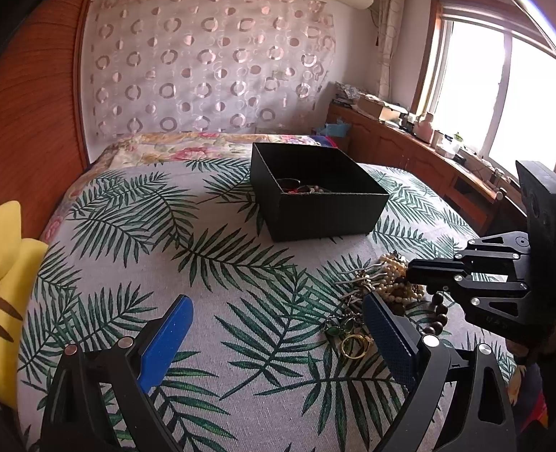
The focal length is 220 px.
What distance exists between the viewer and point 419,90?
4.609 ft

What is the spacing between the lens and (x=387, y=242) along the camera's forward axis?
24.2 centimetres

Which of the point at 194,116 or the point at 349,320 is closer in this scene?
the point at 349,320

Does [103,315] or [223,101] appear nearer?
[103,315]

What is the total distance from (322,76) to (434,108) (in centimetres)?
113.1

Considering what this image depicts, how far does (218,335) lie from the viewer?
5.35 inches

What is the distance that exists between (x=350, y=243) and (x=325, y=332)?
112mm

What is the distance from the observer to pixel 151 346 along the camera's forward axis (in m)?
0.065

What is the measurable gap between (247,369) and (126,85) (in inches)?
85.87

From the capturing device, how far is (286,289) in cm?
17.6

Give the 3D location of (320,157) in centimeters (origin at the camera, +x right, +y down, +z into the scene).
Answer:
(6.0, -9.8, 30.1)

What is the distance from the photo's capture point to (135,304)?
138mm

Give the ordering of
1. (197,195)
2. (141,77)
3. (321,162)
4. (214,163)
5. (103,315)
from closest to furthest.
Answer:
(103,315), (197,195), (321,162), (214,163), (141,77)

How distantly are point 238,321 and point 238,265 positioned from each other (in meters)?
0.053

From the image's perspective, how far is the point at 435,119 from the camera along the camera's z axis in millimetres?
1238

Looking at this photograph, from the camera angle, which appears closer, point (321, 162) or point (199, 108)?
point (321, 162)

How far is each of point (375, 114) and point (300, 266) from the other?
5.973ft

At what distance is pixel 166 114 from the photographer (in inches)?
63.71

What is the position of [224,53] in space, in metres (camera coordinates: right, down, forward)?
(-0.460, -1.489, 1.433)

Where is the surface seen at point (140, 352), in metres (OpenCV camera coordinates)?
(-0.051, 0.046, 0.060)

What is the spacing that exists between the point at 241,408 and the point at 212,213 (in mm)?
193

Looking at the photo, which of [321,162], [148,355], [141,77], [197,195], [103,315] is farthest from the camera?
[141,77]

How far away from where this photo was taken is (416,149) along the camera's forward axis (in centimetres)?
122.2
